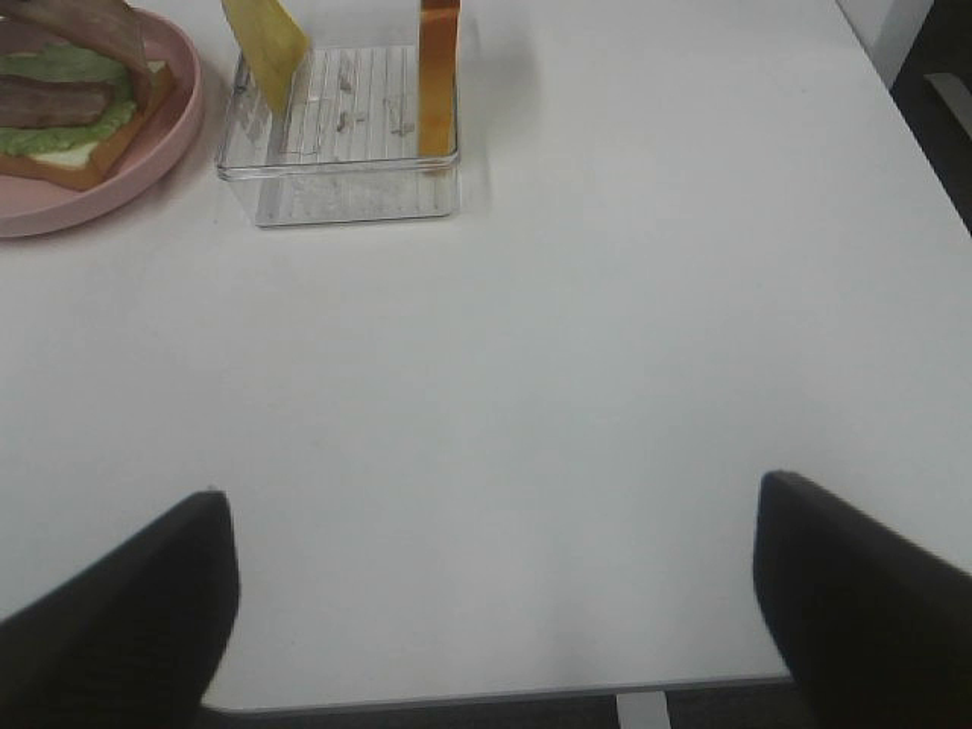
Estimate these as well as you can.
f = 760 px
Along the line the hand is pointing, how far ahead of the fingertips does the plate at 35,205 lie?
35.3 centimeters or so.
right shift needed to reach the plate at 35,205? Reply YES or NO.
NO
